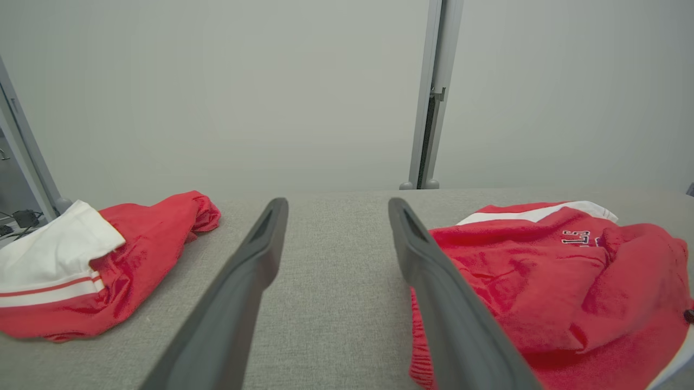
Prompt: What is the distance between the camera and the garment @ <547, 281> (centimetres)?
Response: 18.1 cm

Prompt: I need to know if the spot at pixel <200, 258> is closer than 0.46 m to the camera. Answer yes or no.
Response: Yes

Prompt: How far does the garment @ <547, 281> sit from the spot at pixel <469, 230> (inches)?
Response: 3.6 in

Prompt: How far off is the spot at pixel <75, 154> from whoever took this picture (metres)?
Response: 0.640 m

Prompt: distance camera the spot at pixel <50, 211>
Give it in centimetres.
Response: 70.6 cm

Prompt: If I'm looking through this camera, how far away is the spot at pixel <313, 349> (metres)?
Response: 0.203 m

